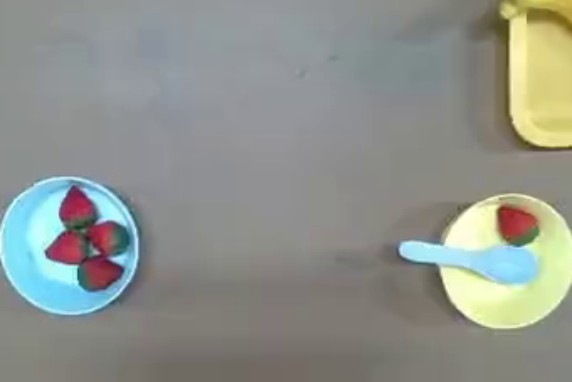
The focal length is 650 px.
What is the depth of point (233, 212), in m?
0.603
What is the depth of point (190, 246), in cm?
60.7
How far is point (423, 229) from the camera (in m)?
0.607
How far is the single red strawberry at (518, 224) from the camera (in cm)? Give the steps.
True size ≈ 3.5 cm
Edges: (497, 224), (539, 224)
Size in pixels = 539 - 497 = 42 px
Depth = focal length × true size / size in pixels = 650 × 3.5 / 42 = 54.2 cm
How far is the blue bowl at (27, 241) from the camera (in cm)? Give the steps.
True size ≈ 12.0 cm
Edges: (69, 177), (69, 315)
Size in pixels = 315 - 177 = 138 px
Depth = focal length × true size / size in pixels = 650 × 12.0 / 138 = 56.5 cm
